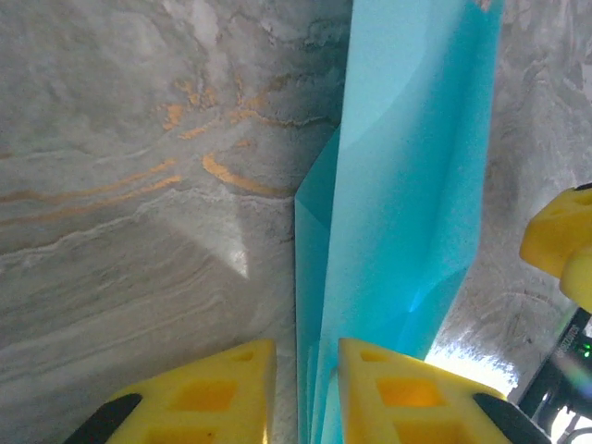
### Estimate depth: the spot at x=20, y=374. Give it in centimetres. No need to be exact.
roughly 6 cm

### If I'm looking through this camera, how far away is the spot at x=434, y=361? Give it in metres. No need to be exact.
roughly 0.16 m

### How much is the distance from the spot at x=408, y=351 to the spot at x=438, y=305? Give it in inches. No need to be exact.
roughly 1 in

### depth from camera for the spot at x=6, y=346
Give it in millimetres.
roughly 61 mm

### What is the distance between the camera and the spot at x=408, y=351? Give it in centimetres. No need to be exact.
roughly 15 cm

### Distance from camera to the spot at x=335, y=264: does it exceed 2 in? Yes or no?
yes

